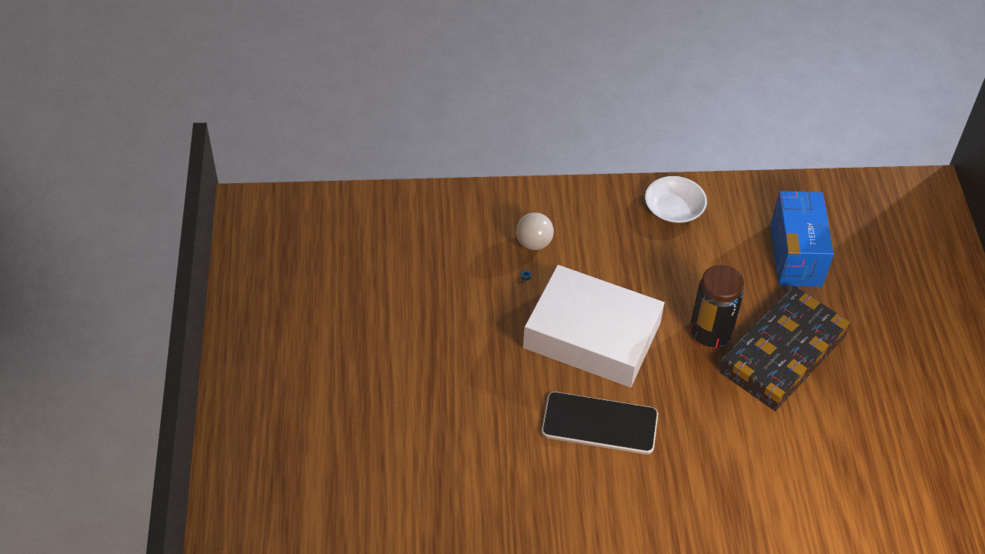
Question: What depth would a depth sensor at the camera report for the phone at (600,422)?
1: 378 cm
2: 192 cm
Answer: 2

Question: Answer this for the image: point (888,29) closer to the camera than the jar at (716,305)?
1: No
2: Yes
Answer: 1

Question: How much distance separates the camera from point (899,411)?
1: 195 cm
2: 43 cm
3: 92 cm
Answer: 1

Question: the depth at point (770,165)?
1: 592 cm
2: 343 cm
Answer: 2

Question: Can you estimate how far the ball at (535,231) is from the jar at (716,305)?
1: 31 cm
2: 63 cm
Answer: 1

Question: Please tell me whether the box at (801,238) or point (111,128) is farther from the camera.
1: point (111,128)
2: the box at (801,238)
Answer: 1

